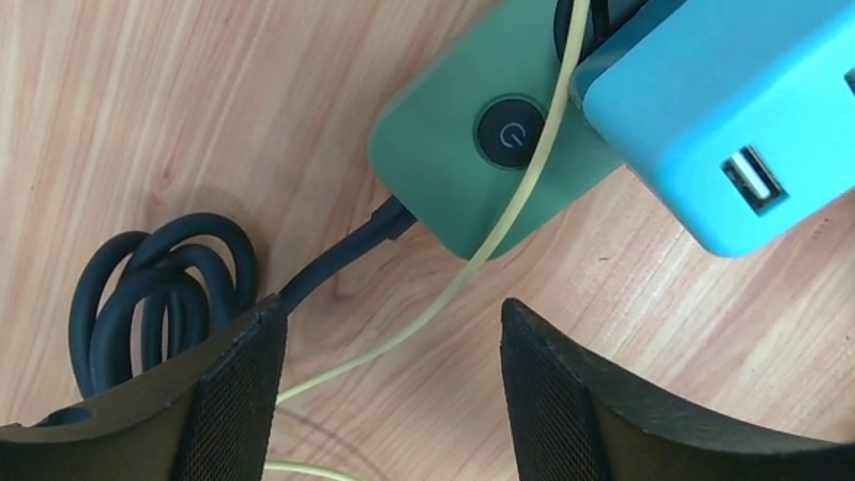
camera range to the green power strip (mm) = 134
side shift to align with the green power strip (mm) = right: 8
